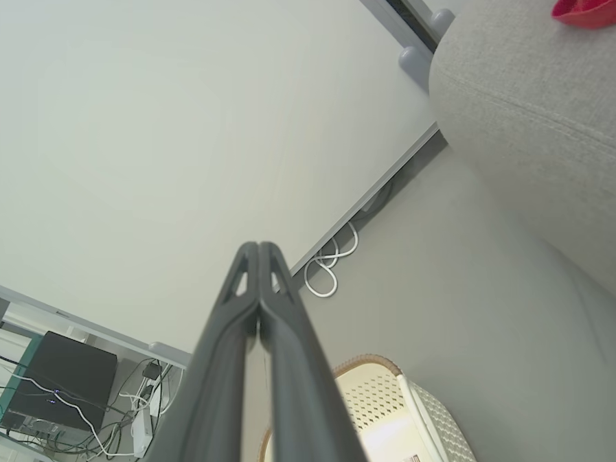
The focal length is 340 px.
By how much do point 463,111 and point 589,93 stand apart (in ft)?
0.417

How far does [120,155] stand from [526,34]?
2.089 ft

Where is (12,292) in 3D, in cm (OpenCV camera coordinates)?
(-72.7, 15.3, 72.3)

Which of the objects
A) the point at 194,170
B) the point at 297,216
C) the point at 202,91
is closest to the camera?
the point at 202,91

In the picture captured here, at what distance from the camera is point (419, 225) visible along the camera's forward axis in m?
0.738

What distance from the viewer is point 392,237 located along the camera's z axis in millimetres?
779

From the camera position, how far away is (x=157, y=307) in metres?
0.842

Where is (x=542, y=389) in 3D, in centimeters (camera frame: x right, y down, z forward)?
(29.4, 20.0, 44.6)

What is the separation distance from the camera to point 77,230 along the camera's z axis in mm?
678

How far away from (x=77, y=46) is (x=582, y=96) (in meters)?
0.661

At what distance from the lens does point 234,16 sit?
546 millimetres

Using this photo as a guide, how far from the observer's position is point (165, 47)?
54.3 cm

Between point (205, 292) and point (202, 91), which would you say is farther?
point (205, 292)

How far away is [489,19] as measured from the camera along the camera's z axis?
308 millimetres

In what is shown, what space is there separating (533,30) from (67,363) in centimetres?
230.4

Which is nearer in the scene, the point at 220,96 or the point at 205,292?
the point at 220,96

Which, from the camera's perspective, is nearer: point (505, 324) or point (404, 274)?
point (505, 324)

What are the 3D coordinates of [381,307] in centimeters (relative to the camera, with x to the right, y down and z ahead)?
(14.7, 15.5, 70.4)

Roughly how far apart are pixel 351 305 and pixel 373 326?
8.5 cm

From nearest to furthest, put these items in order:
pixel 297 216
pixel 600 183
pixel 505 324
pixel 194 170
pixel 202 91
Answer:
pixel 600 183 → pixel 505 324 → pixel 202 91 → pixel 194 170 → pixel 297 216

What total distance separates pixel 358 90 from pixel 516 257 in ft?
1.309

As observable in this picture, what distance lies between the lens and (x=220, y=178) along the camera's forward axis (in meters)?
0.691

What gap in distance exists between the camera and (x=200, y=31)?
0.543 meters
